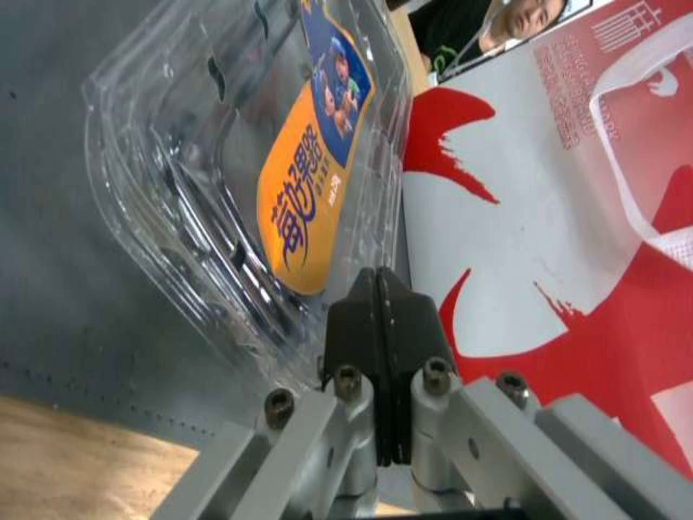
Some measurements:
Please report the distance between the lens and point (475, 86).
Roughly 333mm.

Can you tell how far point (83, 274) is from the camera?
Depth: 80mm.

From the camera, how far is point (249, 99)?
The depth is 151mm.

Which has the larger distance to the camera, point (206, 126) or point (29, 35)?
I'd go with point (206, 126).

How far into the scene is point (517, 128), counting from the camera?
Depth: 295mm.

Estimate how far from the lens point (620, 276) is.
Roughly 226mm from the viewpoint.

